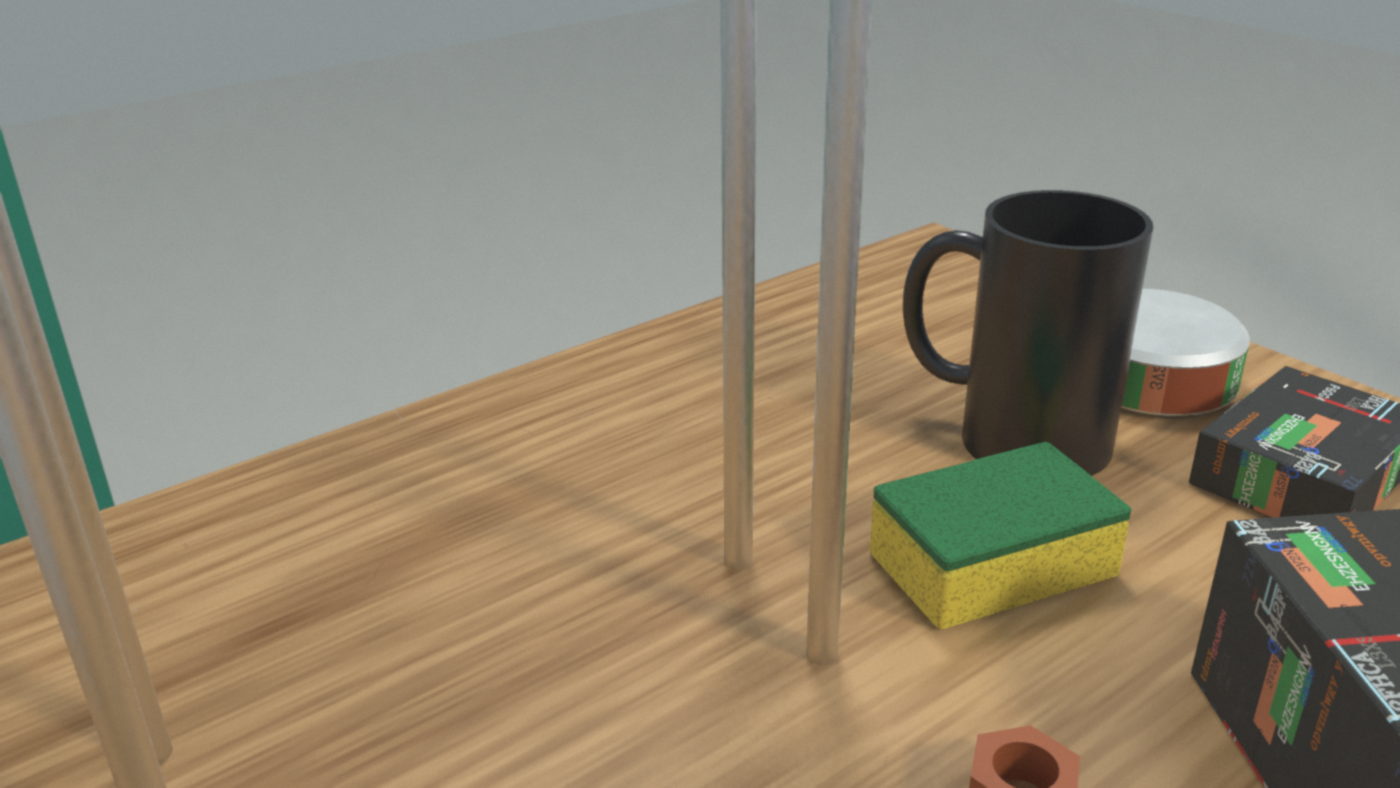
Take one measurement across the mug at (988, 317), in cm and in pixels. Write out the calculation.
Actual size: about 10.7 cm
Opposite edges: (902, 302), (1132, 343)
Size in the image = sqrt((1132 - 902)^2 + (343 - 302)^2) = 234 px
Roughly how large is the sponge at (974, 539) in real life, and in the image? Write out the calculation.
Actual size: about 9.7 cm
Opposite edges: (881, 564), (1123, 502)
Size in the image = sqrt((1123 - 881)^2 + (564 - 502)^2) = 250 px
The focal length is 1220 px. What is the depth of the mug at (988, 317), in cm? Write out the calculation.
Depth = focal length * actual size / size in the image = 1220 * 10.7 / 234 = 55.8 cm
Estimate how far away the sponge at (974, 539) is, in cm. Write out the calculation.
Depth = focal length * actual size / size in the image = 1220 * 9.7 / 250 = 47.3 cm
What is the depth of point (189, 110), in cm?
423.6
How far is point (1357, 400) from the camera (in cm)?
55.9
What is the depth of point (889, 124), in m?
3.973
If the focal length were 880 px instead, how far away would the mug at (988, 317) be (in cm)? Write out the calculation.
Depth = focal length * actual size / size in the image = 880 * 10.7 / 234 = 40.2 cm
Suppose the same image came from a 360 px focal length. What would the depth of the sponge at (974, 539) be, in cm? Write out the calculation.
Depth = focal length * actual size / size in the image = 360 * 9.7 / 250 = 14.0 cm
